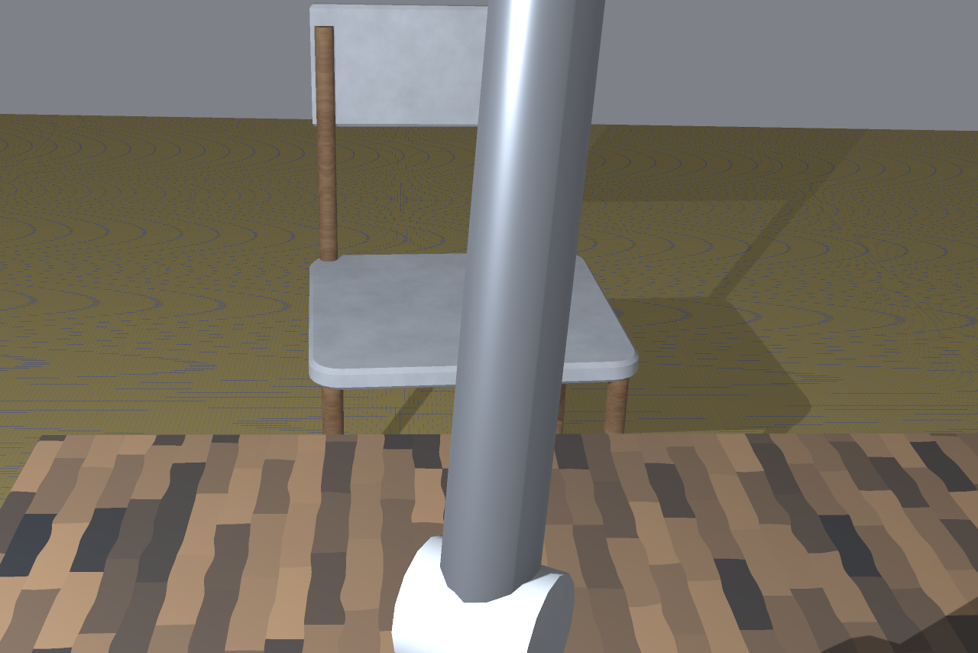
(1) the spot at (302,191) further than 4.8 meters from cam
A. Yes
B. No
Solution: B
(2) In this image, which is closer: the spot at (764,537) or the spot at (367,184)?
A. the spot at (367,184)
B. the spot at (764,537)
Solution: B
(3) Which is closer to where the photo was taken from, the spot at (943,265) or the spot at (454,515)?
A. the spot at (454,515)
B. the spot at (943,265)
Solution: A
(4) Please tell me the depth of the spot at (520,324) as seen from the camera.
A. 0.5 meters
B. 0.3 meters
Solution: A
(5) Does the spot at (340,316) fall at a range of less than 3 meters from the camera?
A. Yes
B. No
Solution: A
